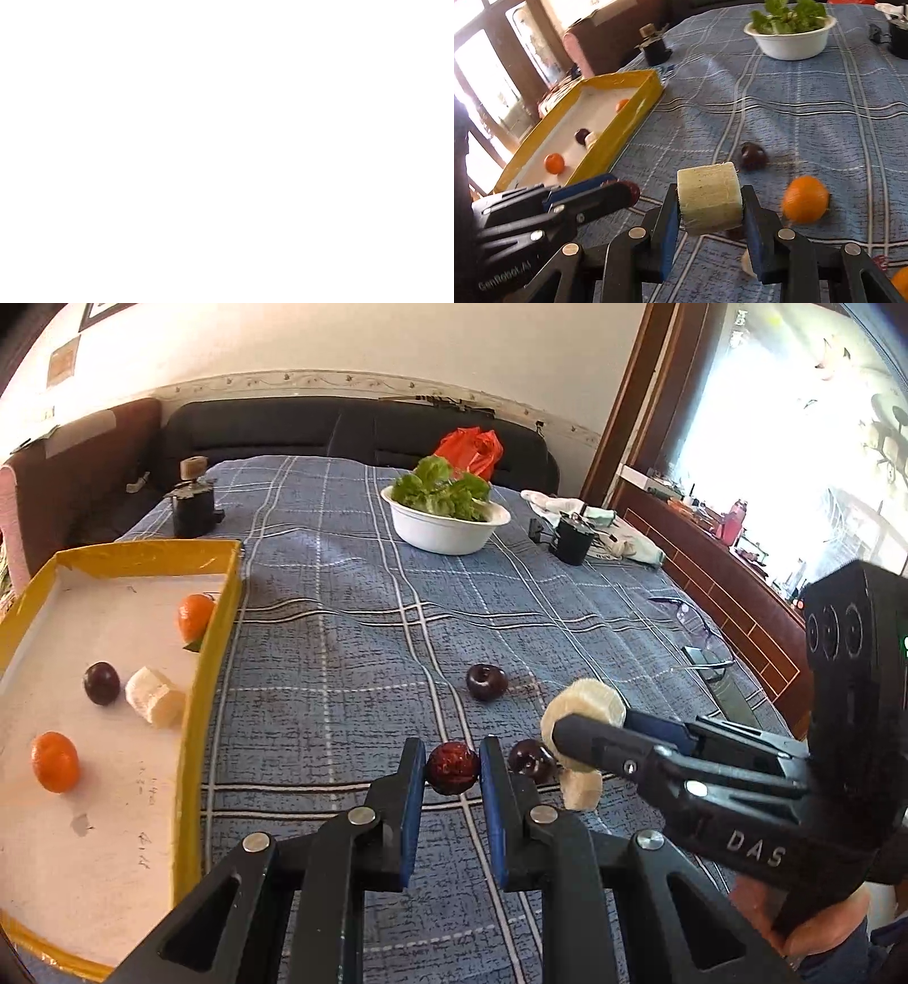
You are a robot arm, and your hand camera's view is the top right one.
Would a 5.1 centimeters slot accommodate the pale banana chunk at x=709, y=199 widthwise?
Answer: Yes.
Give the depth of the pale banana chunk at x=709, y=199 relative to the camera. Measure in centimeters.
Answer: 10.4
